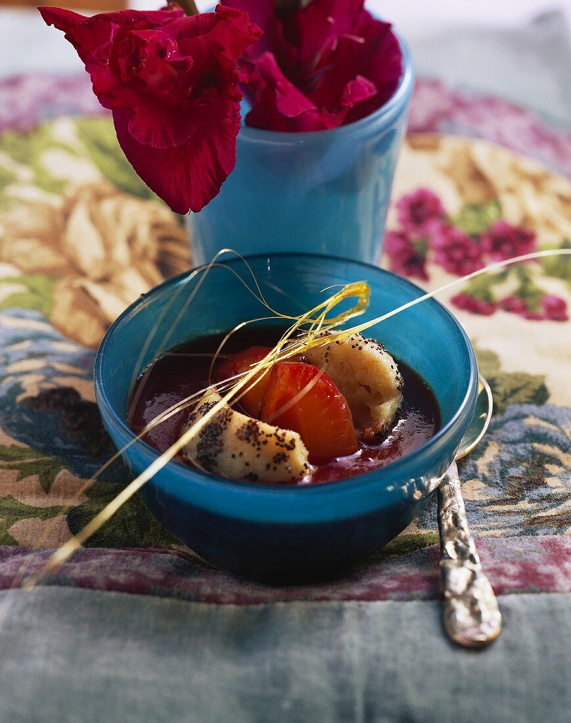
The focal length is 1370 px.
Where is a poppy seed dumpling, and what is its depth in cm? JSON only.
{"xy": [244, 446], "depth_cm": 43.6}
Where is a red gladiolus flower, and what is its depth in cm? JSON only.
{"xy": [167, 92], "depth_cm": 45.7}
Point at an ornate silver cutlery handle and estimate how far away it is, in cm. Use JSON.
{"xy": [462, 573], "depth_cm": 43.6}
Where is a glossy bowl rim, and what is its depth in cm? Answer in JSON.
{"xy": [290, 489], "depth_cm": 41.2}
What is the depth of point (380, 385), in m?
0.472
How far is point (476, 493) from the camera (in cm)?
49.5
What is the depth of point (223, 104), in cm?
46.2
